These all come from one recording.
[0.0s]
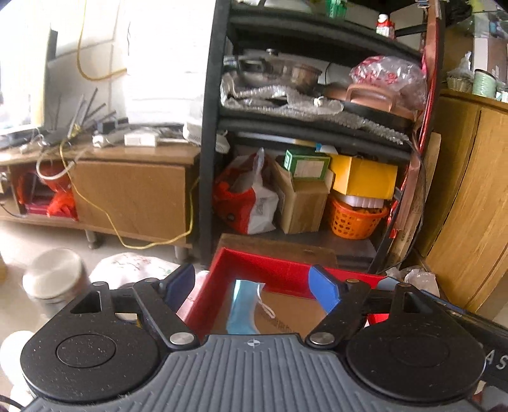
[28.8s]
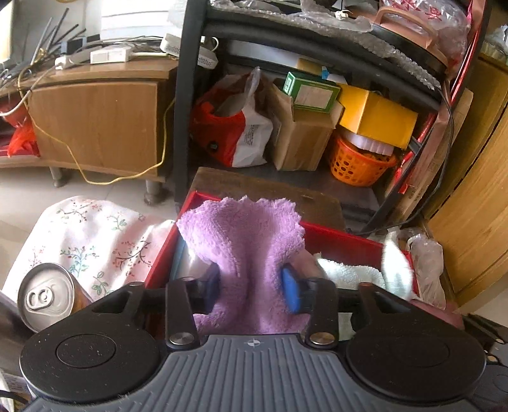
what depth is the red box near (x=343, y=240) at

25.8 cm

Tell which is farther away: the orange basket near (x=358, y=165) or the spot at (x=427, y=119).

The orange basket near (x=358, y=165)

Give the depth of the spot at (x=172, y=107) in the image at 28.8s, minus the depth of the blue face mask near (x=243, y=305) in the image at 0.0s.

15.3 cm

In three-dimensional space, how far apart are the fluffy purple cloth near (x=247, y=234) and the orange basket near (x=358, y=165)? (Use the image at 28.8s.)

57.5 cm

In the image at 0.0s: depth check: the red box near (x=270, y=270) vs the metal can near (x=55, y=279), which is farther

The red box

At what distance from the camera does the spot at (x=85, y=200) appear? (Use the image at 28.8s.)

28.2 cm

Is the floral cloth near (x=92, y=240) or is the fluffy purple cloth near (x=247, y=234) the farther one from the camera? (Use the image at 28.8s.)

The floral cloth

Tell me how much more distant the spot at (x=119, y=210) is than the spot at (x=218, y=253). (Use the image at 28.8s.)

15.5 cm

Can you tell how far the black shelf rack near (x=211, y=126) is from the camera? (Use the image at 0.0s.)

50.7 cm

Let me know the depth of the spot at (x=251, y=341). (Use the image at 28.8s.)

6.0 cm

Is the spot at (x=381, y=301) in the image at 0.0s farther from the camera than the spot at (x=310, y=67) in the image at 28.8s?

No

